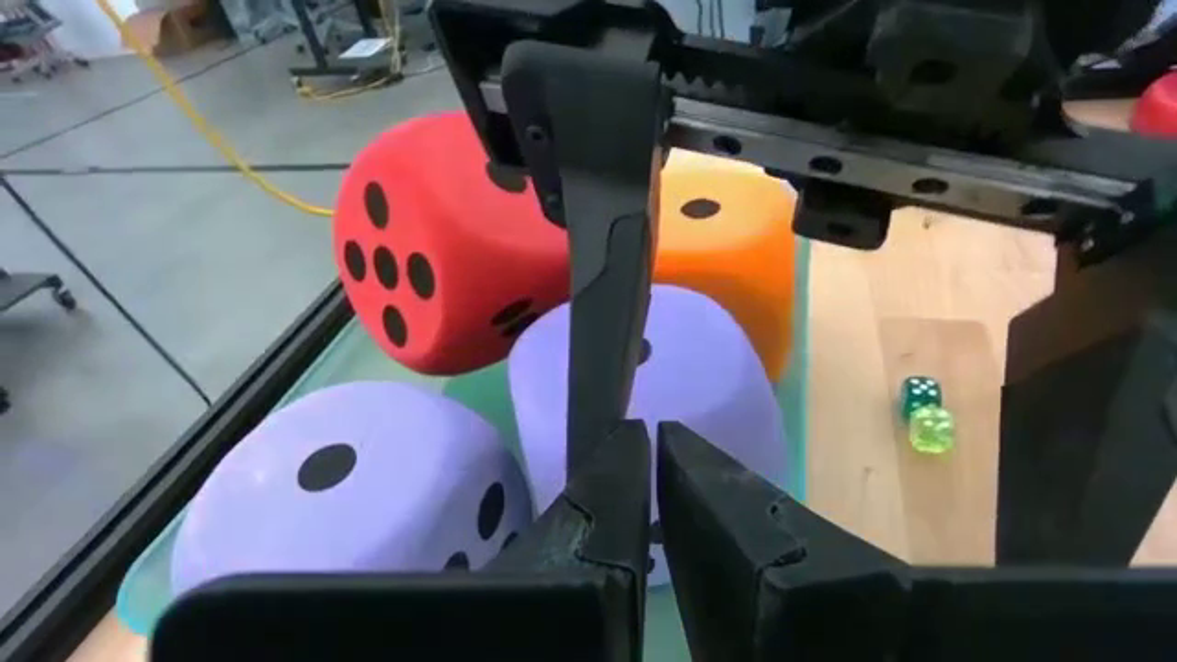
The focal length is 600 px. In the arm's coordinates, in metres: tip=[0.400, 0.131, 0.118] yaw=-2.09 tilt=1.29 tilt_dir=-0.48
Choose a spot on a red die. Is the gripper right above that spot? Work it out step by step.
Red die: pixel (427, 239)
Spot straight below the gripper: (648, 440)
Error right in the image ~ -0.068 m
Error up in the image ~ 0.107 m
Image right, in the arm's axes = (cos(yaw), sin(yaw)) = (cos(-2.09), sin(-2.09)) = (-0.496, -0.868)
Image up, in the arm's axes = (-sin(yaw), cos(yaw)) = (0.868, -0.496)
Move = error right * image right + error up * image up = -0.068 * (-0.496, -0.868) + 0.107 * (0.868, -0.496) = (0.127, 0.006) m
New position = tip + move = (0.400, 0.131) + (0.127, 0.006) = (0.527, 0.137) m
Distance to move = sqrt(0.127**2 + 0.006**2) = 0.127 m
Lined up (within 0.02 m)? 0.127 >= 0.02, so no
